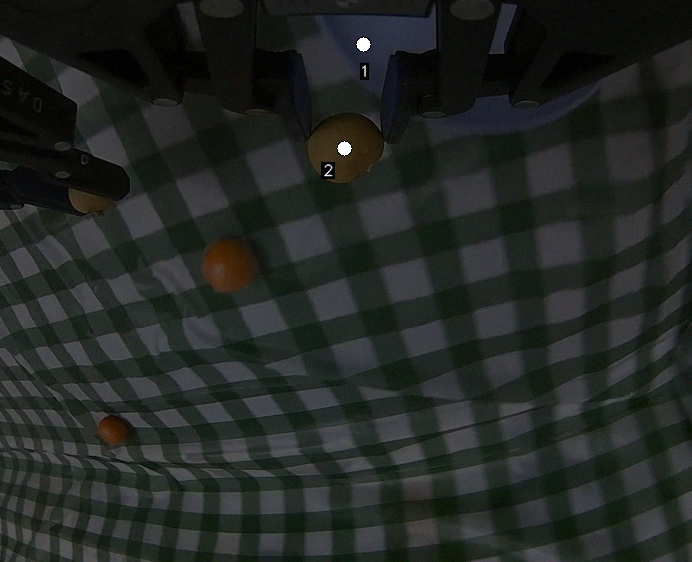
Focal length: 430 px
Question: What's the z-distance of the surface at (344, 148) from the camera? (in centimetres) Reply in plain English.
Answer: From the viewpoint of this photo, the surface at (344, 148) is 13.8 cm away.

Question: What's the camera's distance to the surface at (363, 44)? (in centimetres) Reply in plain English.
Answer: The camera sees the surface at (363, 44) at a depth of 21.2 cm.

